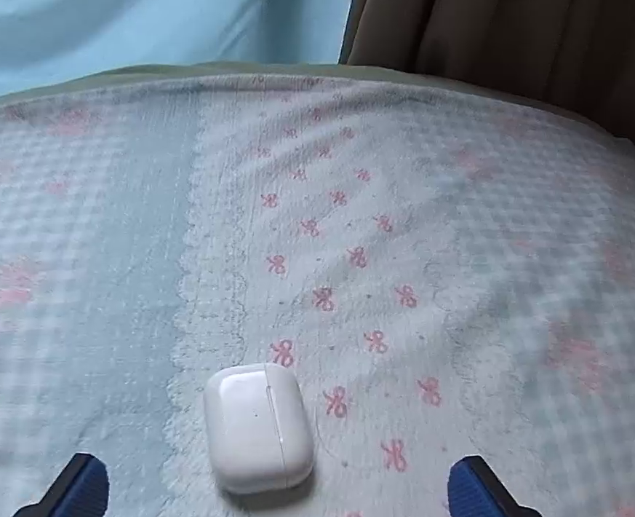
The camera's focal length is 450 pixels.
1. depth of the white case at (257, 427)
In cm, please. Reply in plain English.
Around 17.7 cm.
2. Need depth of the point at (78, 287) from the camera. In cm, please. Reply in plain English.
23.8 cm from the camera.
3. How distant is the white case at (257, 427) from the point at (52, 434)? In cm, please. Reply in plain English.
The distance is about 10.2 cm.
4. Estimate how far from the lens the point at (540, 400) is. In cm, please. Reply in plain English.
Somewhere near 21.2 cm.
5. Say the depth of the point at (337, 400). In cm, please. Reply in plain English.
I'd estimate 20.4 cm.
